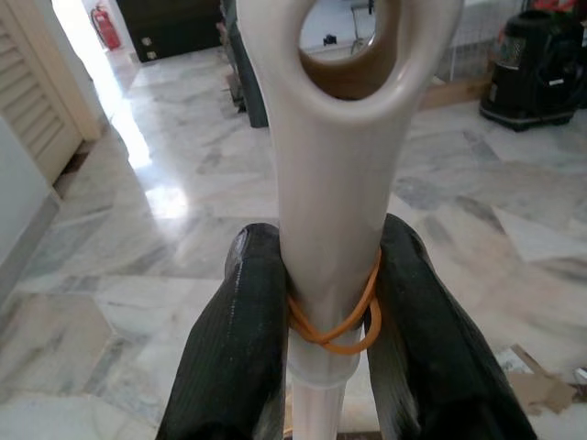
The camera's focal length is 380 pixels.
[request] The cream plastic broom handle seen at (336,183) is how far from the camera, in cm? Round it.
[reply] 6 centimeters
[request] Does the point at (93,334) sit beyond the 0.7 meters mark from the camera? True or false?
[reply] True
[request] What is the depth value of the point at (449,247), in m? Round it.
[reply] 1.11 meters
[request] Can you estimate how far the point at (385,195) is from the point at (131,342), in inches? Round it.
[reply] 43 inches
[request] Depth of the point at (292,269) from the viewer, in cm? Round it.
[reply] 8 centimeters
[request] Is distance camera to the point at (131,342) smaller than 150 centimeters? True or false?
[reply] True
